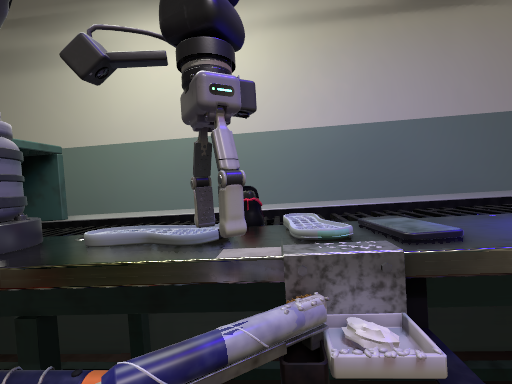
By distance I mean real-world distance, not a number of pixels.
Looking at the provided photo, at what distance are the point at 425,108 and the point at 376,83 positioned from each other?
25.1 cm

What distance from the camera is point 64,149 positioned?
4.548 feet

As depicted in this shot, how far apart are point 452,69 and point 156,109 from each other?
4.633ft

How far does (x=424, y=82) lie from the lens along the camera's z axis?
121.6cm

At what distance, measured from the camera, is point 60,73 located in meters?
1.375

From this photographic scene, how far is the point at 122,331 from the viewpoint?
1390mm

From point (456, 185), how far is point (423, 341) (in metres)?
1.256

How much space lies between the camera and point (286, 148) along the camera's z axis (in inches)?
50.49

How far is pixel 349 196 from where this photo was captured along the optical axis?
4.143ft

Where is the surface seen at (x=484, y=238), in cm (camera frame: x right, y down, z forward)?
(27.6, 5.6, 31.9)

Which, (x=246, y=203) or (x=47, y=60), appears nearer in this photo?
(x=246, y=203)

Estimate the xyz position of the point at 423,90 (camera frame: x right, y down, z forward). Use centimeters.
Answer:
(77.3, -46.8, 121.8)

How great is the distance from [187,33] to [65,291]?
58.2 cm

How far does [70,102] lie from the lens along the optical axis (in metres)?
1.375

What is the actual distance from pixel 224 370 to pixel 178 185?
121.0 cm

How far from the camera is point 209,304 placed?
51.3cm

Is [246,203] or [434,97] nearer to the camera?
[246,203]

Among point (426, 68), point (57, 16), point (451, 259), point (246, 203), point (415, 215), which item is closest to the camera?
point (451, 259)

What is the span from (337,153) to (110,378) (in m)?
1.232

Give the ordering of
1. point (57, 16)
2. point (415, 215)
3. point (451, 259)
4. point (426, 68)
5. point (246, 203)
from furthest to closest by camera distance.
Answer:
point (57, 16) > point (426, 68) > point (415, 215) > point (246, 203) > point (451, 259)

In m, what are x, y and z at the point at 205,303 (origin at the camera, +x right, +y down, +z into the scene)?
(-0.098, 0.217, 0.514)

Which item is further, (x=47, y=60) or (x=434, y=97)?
(x=47, y=60)

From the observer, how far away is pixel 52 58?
137.6 cm
